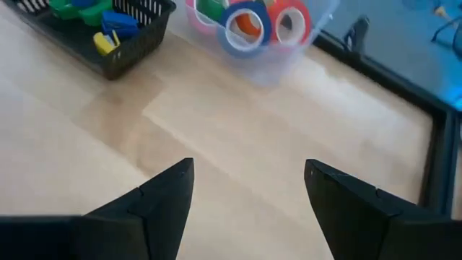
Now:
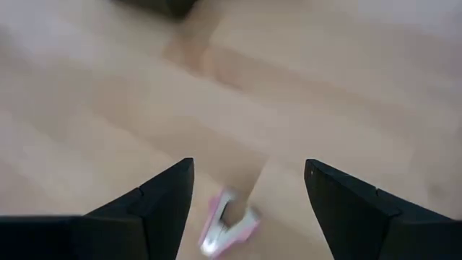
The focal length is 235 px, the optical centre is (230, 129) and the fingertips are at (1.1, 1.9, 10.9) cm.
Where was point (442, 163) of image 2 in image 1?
out of view
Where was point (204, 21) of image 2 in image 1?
[141, 89]
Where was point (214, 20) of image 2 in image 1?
[152, 91]
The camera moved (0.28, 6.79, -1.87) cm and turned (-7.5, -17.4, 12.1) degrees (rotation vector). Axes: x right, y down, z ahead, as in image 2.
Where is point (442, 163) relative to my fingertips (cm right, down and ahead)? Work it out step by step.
In image 1: out of view, so can't triangulate
Depth by eye ≈ 20.0 cm
Right of the camera ≈ 18.3 cm
Down from the camera ≈ 3.0 cm
Offset = (right, down, depth) - fingertips = (18.3, 3.0, 20.0) - (1.1, 1.9, 10.9) = (17.2, 1.1, 9.1) cm
Would the fingertips close on that exact spot? no
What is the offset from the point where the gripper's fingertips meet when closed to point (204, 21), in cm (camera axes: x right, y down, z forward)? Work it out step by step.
In image 1: (141, 89)
Lens distortion: small
Corrected for the turn = (141, 89) rotated by (7.5, 17.4, -12.1) degrees = (205, 72)
Disparity in y = 72 - 21 = 51 px
Pixels from centre = 72 - 129 = -57 px
Depth = (focal length × move down - pixels from centre × move ahead) / disparity = (235 × 6.79 - (-57) × (-1.87)) / 51 = (1595.65 - 106.59) / 51 = 1489.06 / 51 = 29.2 cm
Right of the camera = (x - centre x) × depth / focal length = (204 - 230) × 29.2 / 235 = -3.2 cm
Down from the camera = (y - centre y) × depth / focal length = (21 - 129) × 29.2 / 235 = -13.4 cm
Offset = (right, down, depth) - fingertips = (-3.2, -13.4, 29.2) - (1.1, 1.9, 10.9) = (-4.3, -15.3, 18.3) cm
Would the fingertips close on that exact spot? no
